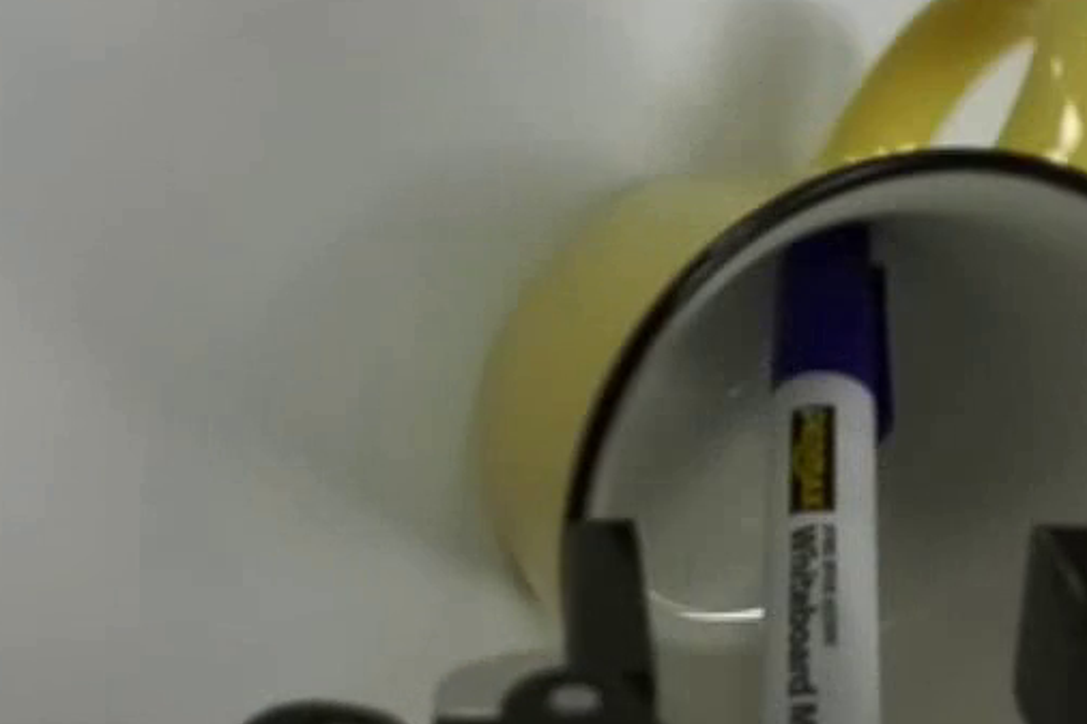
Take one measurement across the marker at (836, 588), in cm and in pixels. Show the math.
Physical size ~ 1.3 cm
Edge pixels: (768, 588), (878, 588)
Size in pixels = 878 - 768 = 110 px
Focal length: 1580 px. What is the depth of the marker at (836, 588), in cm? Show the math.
Depth = focal length * physical size / size in pixels = 1580 * 1.3 / 110 = 18.7 cm
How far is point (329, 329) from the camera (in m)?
0.260
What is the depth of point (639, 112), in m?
0.264
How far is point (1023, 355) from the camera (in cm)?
23.4
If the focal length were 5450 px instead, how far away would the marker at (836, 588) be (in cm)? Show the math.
Depth = focal length * physical size / size in pixels = 5450 * 1.3 / 110 = 64.4 cm
